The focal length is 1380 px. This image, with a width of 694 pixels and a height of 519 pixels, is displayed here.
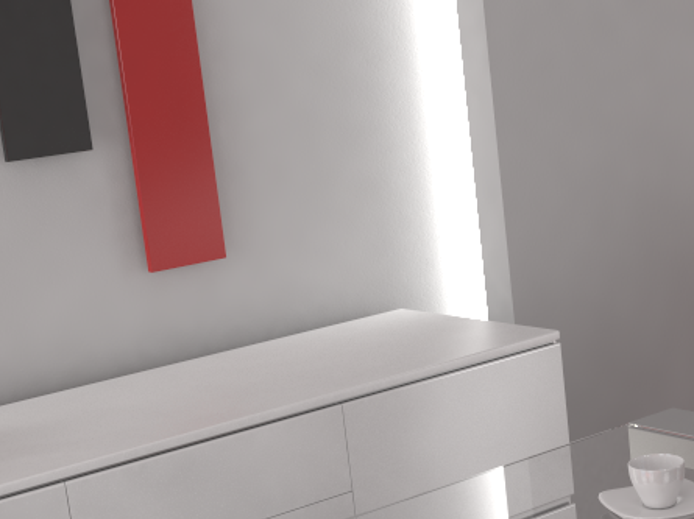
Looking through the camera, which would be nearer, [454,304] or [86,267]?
[86,267]

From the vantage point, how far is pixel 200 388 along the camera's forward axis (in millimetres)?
2961

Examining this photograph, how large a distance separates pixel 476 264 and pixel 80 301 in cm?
118

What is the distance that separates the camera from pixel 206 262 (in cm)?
338

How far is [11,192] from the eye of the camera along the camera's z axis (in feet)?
10.2

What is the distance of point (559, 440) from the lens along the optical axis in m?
3.14

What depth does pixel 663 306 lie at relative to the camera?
398 cm

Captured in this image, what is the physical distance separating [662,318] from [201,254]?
4.72 ft

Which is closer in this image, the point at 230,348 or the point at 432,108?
the point at 230,348

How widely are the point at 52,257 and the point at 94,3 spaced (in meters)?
0.59

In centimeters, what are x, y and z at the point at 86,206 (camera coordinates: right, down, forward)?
(-60, -12, 320)

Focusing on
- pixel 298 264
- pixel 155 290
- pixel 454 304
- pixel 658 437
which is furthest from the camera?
pixel 454 304

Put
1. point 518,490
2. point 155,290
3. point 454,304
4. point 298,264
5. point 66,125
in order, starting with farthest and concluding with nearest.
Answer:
point 454,304 → point 298,264 → point 155,290 → point 66,125 → point 518,490

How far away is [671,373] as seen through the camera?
4.01 meters

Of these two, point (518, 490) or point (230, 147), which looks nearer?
point (518, 490)

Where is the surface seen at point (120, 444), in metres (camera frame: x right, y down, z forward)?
(-0.42, 0.35, 2.57)

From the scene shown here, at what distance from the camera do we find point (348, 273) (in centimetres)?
361

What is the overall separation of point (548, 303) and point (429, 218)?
393mm

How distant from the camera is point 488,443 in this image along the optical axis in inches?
119

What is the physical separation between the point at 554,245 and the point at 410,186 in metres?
0.42

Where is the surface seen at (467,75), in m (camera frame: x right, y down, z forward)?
(0.32, -0.48, 3.65)

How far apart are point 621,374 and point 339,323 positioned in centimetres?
87

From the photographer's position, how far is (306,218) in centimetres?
353
